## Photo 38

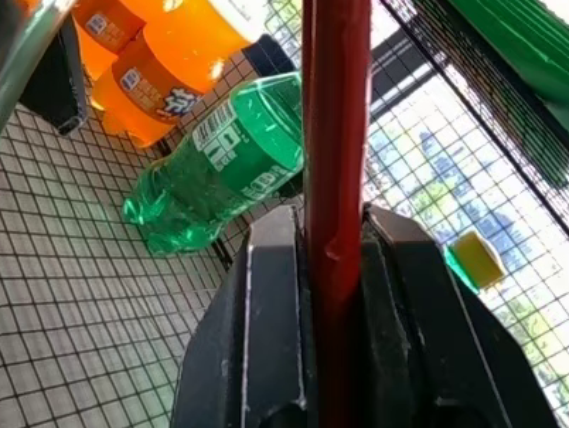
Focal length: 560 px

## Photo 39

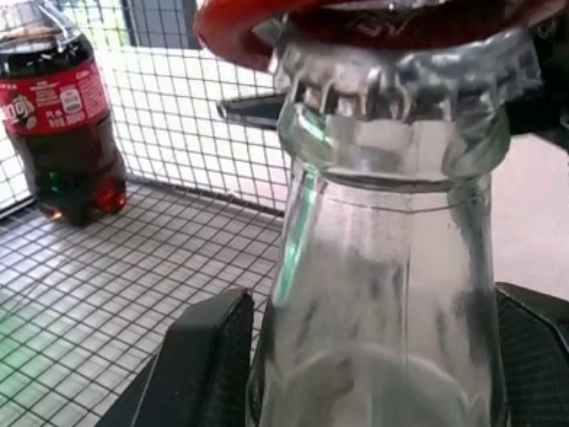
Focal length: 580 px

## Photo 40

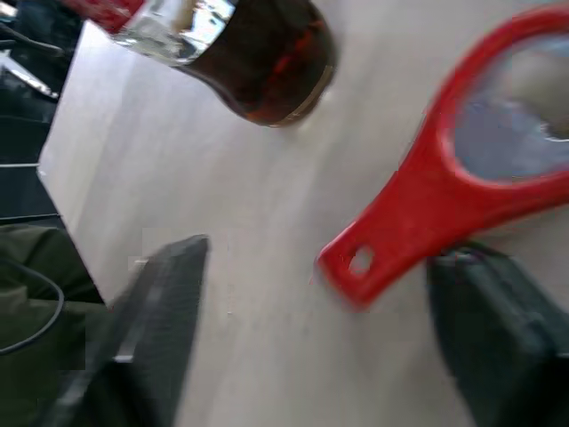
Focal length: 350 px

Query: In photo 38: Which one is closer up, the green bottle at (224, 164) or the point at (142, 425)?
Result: The point at (142, 425).
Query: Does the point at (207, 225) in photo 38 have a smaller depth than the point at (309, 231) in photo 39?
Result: No.
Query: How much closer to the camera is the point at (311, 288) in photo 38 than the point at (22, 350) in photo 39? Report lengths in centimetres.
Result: 20.4 cm.
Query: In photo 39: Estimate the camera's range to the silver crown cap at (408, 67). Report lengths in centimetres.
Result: Approx. 6.7 cm.
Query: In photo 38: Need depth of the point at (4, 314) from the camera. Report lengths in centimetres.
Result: Approx. 22.9 cm.
